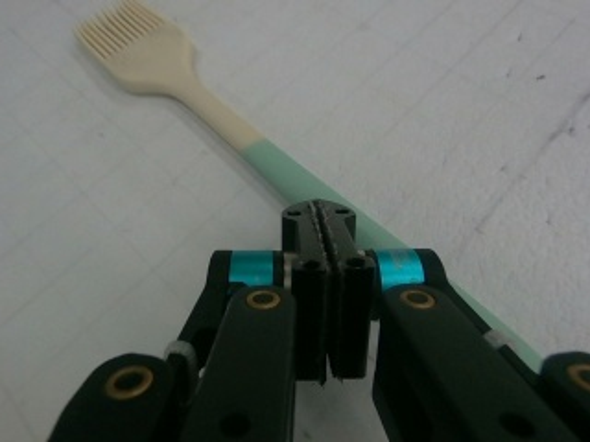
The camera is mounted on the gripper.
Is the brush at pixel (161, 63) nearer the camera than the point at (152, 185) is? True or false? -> False.
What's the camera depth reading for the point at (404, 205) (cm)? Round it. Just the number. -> 12
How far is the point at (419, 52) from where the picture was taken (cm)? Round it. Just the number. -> 15
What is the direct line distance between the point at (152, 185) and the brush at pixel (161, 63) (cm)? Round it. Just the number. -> 5
